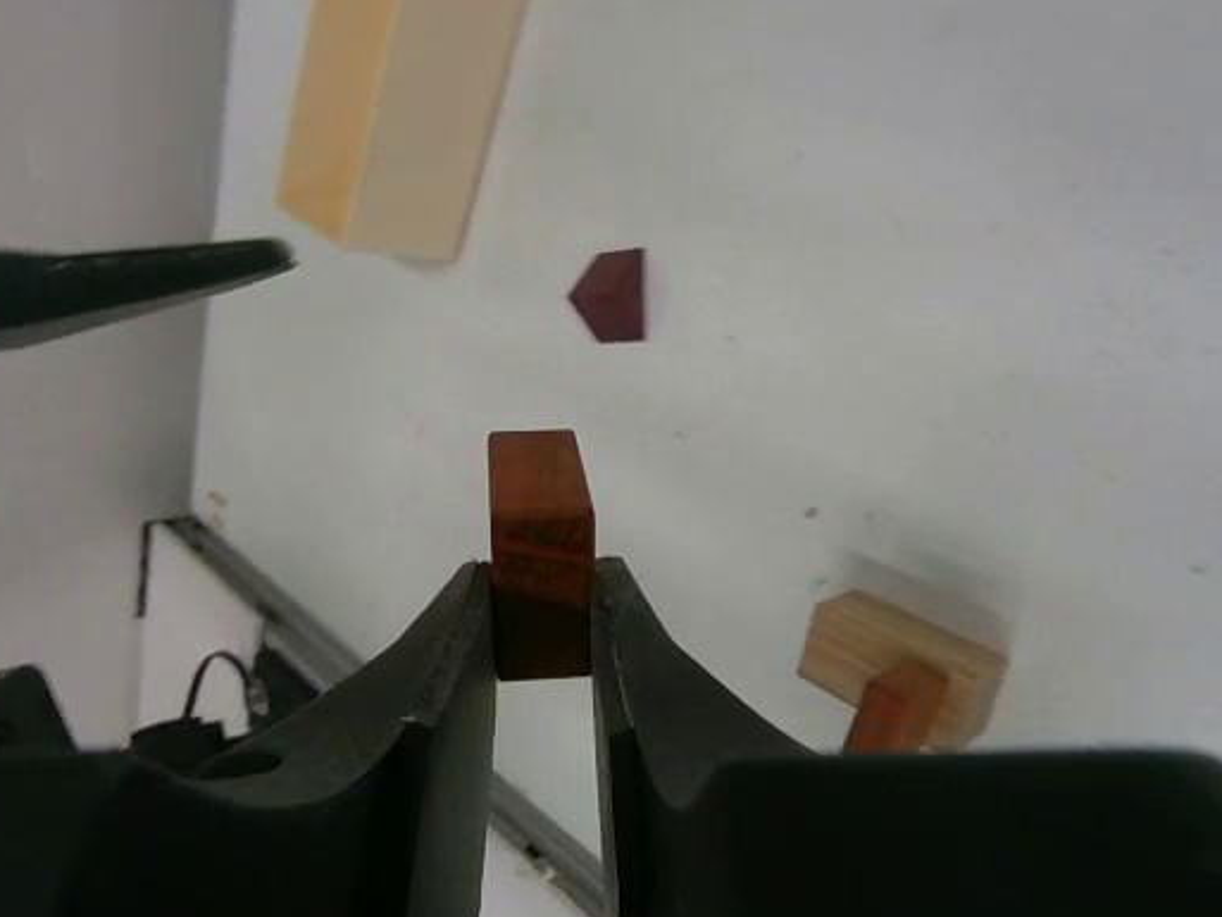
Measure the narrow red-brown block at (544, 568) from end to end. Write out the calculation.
Real size: about 4.0 cm
Edge pixels: (539, 431), (548, 678)
Size in pixels = sqrt((548 - 539)^2 + (678 - 431)^2) = 247 px
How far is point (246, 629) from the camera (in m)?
0.702
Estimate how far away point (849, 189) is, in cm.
34.2
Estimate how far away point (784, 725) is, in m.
0.378
